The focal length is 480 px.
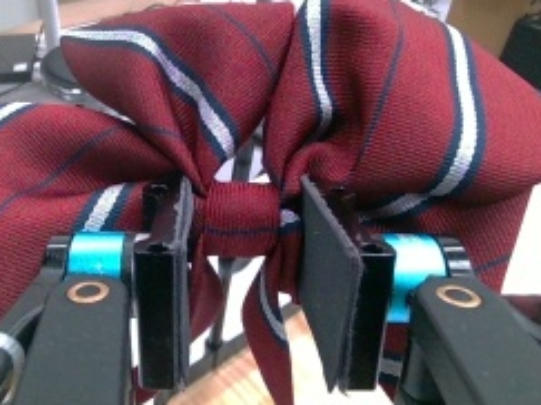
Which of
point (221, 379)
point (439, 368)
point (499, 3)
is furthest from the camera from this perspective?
point (499, 3)

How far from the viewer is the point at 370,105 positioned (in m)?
0.093

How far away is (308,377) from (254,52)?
0.262 metres

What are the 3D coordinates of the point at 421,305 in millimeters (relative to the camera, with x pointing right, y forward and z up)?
(21, 71, -14)

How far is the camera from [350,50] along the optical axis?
0.312ft

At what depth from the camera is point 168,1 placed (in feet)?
9.105

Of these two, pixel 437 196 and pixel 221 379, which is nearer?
pixel 437 196

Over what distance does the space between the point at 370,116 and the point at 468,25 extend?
7.545 feet

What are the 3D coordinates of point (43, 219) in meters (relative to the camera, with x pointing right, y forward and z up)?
(-0.043, 0.086, -0.003)

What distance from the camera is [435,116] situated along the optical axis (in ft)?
0.297

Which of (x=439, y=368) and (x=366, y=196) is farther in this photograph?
(x=366, y=196)

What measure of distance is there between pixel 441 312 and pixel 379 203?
0.032m

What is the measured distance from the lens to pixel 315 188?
9.5cm

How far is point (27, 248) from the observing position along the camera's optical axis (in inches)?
3.43

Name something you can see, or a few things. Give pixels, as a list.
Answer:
- striped maroon bow tie [259,114]

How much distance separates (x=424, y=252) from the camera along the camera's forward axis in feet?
0.272

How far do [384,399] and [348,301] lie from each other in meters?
0.262

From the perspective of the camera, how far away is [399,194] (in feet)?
0.314
